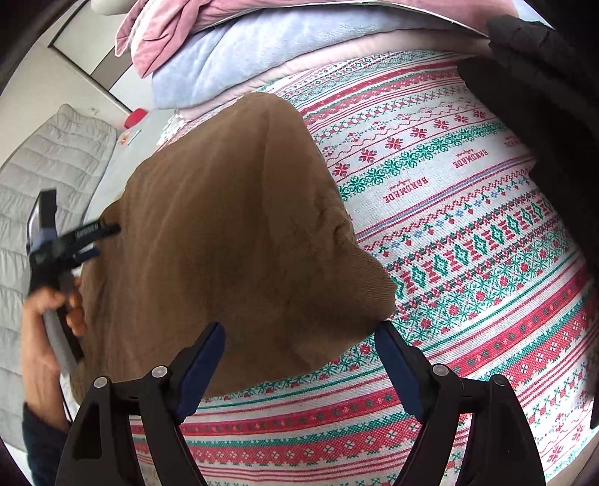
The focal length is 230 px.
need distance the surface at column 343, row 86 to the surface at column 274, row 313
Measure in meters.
About 0.318 m
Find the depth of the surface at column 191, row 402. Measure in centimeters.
About 6.7 cm
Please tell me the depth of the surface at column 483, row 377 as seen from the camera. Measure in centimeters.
About 10.6 cm
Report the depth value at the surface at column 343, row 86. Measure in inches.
About 10.2 in
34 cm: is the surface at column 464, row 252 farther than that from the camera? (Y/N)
N
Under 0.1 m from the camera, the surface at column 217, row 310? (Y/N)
N
